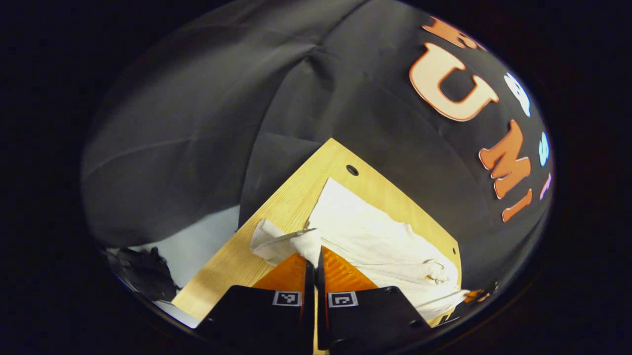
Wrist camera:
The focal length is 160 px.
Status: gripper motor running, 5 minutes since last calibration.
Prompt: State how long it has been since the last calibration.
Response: It has been 5 minutes since the last calibration.

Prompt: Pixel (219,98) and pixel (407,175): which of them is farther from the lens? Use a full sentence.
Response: In this photo, of pixel (219,98) and pixel (407,175), the more distant one is pixel (407,175).

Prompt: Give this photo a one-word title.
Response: Gripping

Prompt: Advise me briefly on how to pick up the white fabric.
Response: Pinch an edge and lift gently.

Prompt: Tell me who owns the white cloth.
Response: I can't tell who owns the white cloth from a photo.

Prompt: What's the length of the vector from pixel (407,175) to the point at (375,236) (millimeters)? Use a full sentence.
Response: The real-world distance between pixel (407,175) and the point at (375,236) is approximately 413mm.

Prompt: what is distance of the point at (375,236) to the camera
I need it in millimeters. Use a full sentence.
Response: From where the picture was taken, the point at (375,236) is about 345mm away.

